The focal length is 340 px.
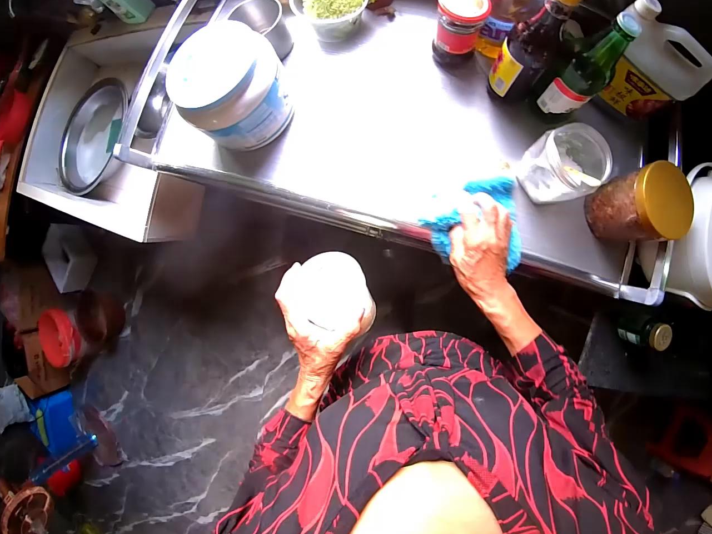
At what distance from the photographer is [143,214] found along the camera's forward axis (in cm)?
59.1

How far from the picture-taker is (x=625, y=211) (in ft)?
1.057

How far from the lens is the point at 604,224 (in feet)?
1.236

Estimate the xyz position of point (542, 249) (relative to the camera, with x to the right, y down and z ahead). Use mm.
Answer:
(268, -25, 442)

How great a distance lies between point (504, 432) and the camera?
0.802 ft

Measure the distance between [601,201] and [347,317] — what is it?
377mm

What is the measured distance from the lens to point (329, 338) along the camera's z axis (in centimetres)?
37.8

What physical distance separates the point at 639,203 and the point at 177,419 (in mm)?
1979

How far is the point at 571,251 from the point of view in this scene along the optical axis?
1.422 ft

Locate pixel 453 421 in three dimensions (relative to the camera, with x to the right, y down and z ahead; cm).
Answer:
(8.0, 13.3, 26.2)

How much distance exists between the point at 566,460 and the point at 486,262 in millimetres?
246

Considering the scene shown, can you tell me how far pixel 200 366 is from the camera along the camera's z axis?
1.486m

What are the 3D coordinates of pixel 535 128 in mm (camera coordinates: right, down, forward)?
(257, -205, 421)

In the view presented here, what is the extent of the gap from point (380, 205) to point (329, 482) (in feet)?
1.170

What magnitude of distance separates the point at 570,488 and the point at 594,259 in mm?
364

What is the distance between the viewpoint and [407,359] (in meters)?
0.443

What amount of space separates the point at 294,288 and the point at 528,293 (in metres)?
1.048

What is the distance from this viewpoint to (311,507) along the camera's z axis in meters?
0.205
